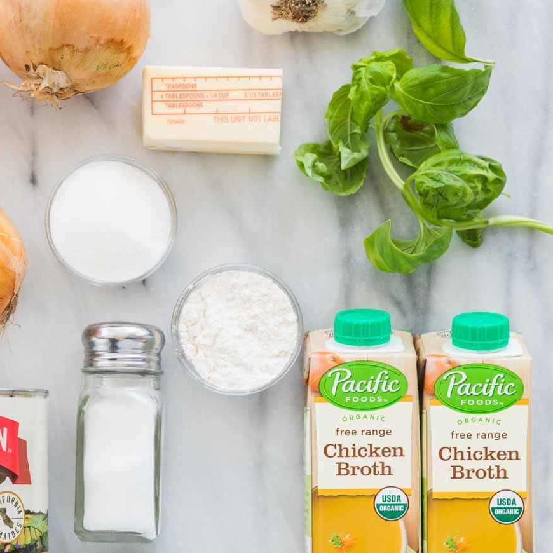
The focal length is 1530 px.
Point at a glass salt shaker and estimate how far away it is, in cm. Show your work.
Location: (120, 433)
Opposite edges: (115, 540), (124, 323)
Size in the image = √((124 − 115)² + (540 − 323)²) = 217 px
Physical size ≈ 10.1 cm
Distance = focal length × physical size / size in the image = 1530 × 10.1 / 217 = 71.2 cm
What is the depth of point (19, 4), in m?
0.69
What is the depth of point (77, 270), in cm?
72.0
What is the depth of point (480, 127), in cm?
74.8
